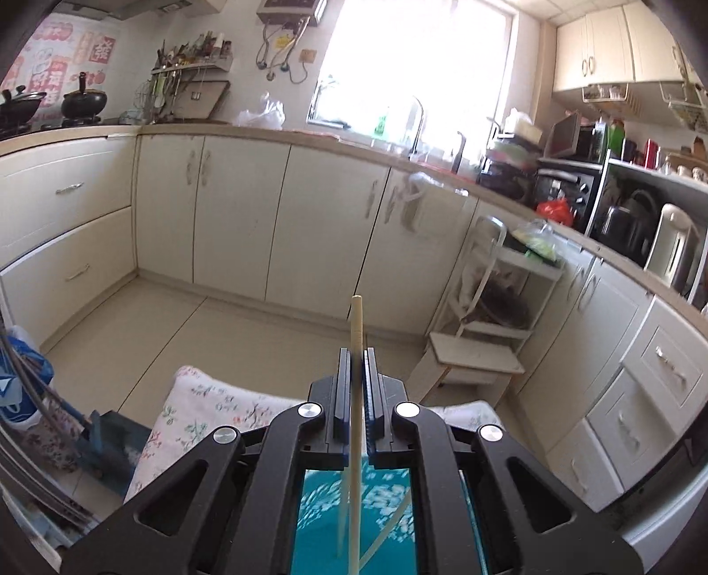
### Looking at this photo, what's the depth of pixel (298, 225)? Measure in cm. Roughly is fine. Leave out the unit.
102

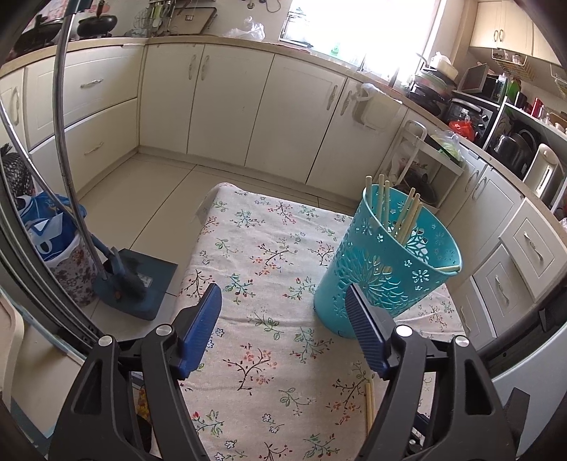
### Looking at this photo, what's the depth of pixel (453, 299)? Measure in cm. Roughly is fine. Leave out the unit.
78

